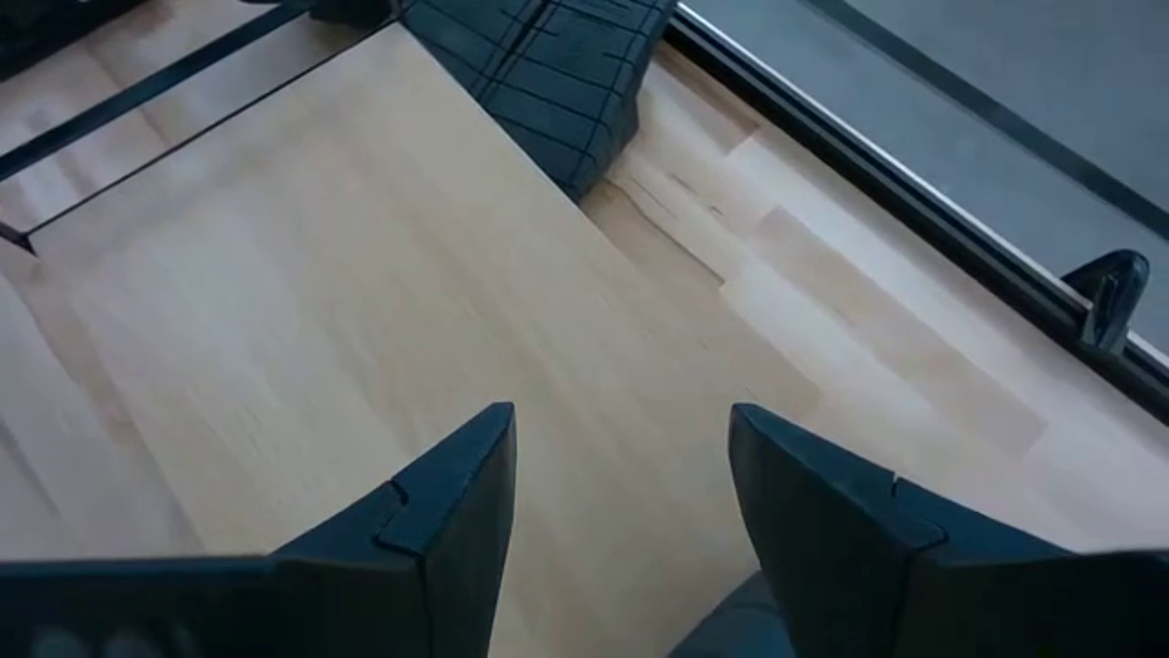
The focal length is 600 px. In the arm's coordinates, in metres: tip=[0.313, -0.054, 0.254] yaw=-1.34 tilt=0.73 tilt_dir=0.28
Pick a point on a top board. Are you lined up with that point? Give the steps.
Top board: pixel (621, 494)
Where the gripper would land if lowered straight down: (624, 490)
Error right in the picture ≈ 0.000 m
Error up in the picture ≈ -0.001 m
Picture right, in the arm's axes = (cos(yaw), sin(yaw)) = (cos(-1.34), sin(-1.34)) = (0.229, -0.973)
Picture up, in the arm's axes = (-sin(yaw), cos(yaw)) = (0.973, 0.229)
Move = error right · picture right + error up · picture up = 0.000 · (0.229, -0.973) + (-0.001) · (0.973, 0.229) = (-0.001, 0.000) m
Target = tip + move = (0.313, -0.054) + (-0.001, 0.000) = (0.312, -0.054) m
Distance to move = √((-0.001)² + 0.000²) = 0.001 m
Lined up (within 0.02 m)? 0.001 < 0.02, so yes
